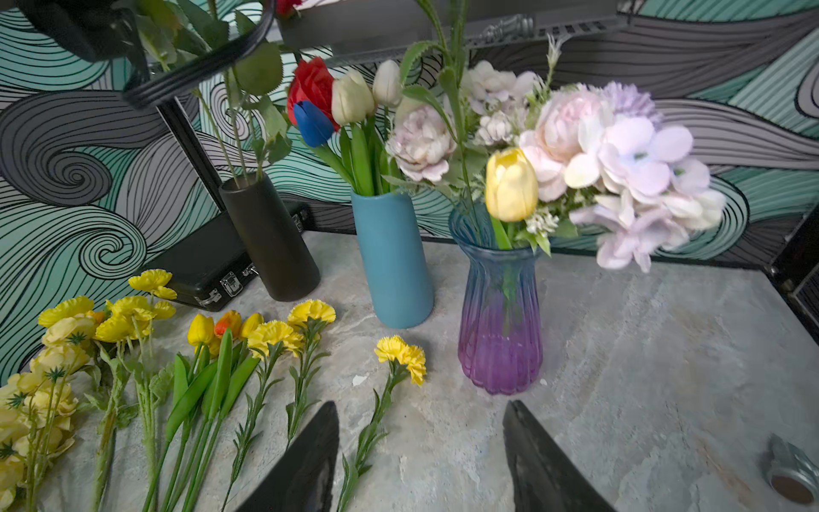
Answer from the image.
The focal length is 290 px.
Looking at the gripper, is the yellow tulip seen at [510, 194] off to its left or its right? right
how far till the fingertips are even with the purple vase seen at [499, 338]
Report lengths in centimeters. Leave out the unit. 17.8
How far ahead along the tool axis is the yellow tulip seen at [510, 194] from the TCP, in centimeters? Leave out the unit. 10.6
Operator question: is the purple vase to the gripper's left in this view? Answer yes or no. no
